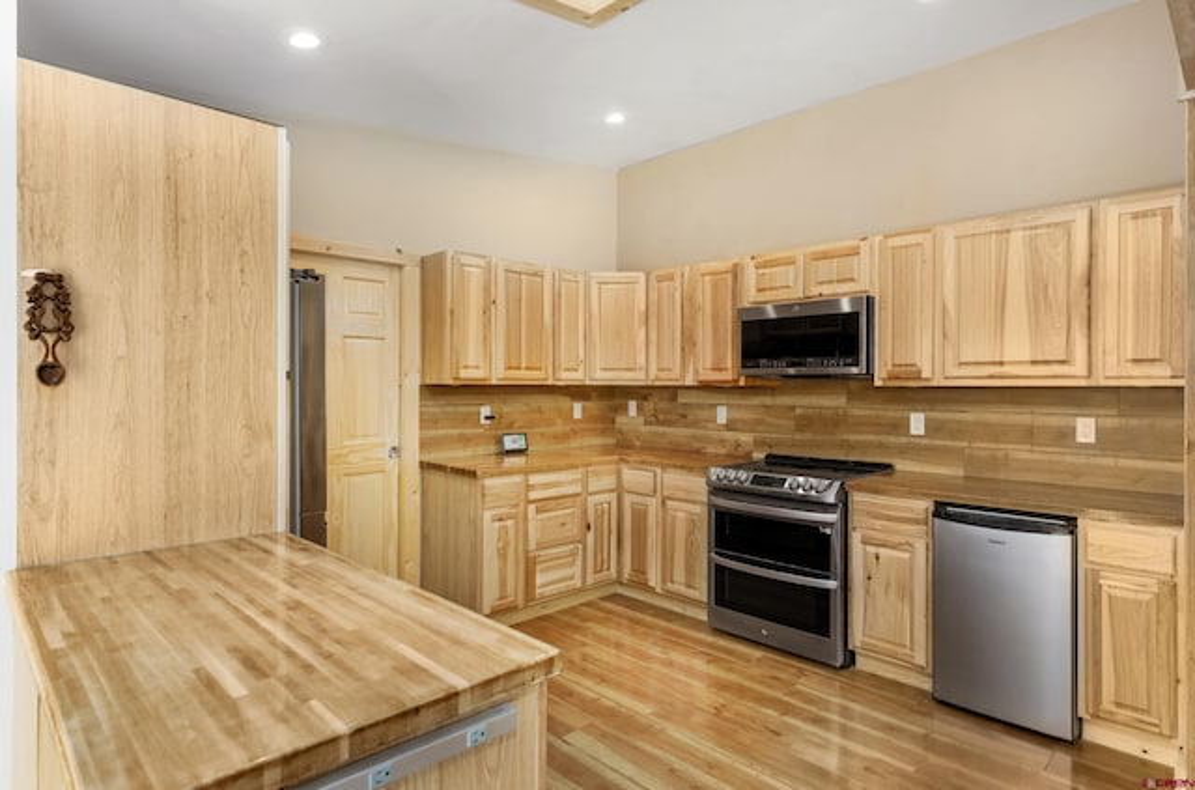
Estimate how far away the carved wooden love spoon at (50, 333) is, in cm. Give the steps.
Edges: (49, 270), (49, 387)
Physical span across the view ~ 32.5 cm
Apparent span = 387 - 270 = 117 px
Focal length ~ 680 px
Depth = focal length * physical span / apparent span = 680 * 32.5 / 117 = 188.9 cm
